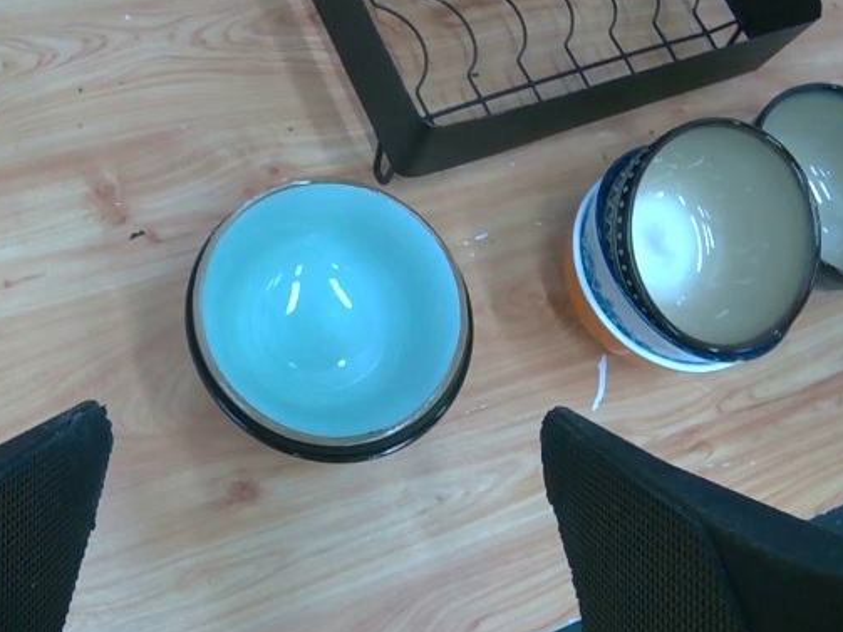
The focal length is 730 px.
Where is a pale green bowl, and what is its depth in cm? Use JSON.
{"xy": [329, 317], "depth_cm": 34.8}
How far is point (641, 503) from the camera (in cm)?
10.1
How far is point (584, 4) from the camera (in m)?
0.467
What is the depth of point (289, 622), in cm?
34.4
